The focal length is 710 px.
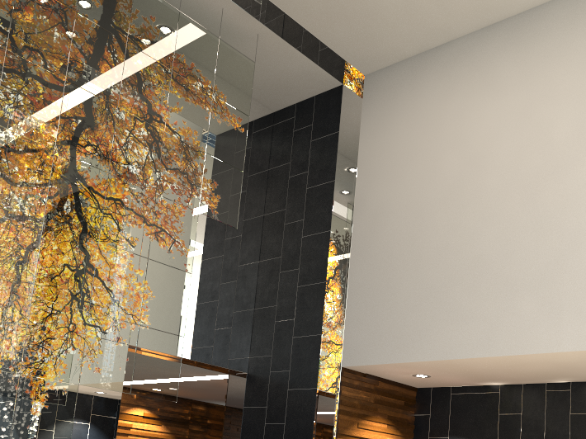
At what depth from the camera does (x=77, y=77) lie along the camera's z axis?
19.5ft

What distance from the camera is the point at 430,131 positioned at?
7077mm

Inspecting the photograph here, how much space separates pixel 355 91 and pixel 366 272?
2089mm

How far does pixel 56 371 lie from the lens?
206 inches

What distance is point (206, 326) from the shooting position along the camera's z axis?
7.49 meters

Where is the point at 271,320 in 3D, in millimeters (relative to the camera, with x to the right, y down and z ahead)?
(-244, 1094, 7775)

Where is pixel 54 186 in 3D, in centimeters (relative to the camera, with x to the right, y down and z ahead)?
(-176, -22, 558)

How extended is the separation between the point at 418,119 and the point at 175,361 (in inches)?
131

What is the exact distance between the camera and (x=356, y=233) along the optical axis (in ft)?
24.0

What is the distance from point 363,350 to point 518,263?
5.62 ft

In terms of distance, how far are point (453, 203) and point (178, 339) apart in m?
2.75

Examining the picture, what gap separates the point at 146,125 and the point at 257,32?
5.99 ft

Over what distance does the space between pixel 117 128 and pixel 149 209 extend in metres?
0.67

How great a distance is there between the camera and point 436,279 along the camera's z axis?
642cm

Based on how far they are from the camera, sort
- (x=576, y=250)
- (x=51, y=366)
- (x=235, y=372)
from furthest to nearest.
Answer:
(x=235, y=372) → (x=576, y=250) → (x=51, y=366)

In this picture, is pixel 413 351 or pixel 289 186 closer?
pixel 413 351

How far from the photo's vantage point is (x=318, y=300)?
24.2 ft

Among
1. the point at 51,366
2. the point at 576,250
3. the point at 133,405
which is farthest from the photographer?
the point at 133,405

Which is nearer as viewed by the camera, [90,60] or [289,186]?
[90,60]

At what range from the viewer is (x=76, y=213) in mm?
5655

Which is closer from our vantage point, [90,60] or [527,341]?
[527,341]

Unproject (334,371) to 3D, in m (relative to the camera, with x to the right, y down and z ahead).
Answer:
(0.41, 1.48, 6.89)

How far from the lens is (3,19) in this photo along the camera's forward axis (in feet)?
18.4
